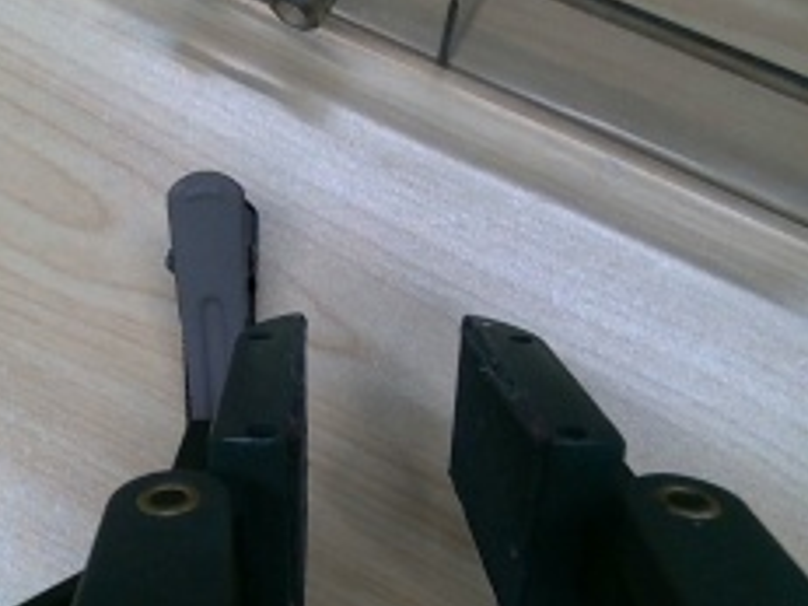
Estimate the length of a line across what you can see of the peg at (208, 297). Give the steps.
True size ≈ 1.2 cm
Edge pixels: (176, 297), (253, 297)
Size in pixels = 253 − 176 = 77 px
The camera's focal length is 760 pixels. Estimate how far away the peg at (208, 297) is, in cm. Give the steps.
Depth = focal length × true size / size in pixels = 760 × 1.2 / 77 = 11.8 cm
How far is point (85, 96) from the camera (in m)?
0.136
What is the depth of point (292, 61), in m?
0.136
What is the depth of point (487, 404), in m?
0.084
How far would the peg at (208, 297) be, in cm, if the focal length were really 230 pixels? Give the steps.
Depth = focal length × true size / size in pixels = 230 × 1.2 / 77 = 3.6 cm
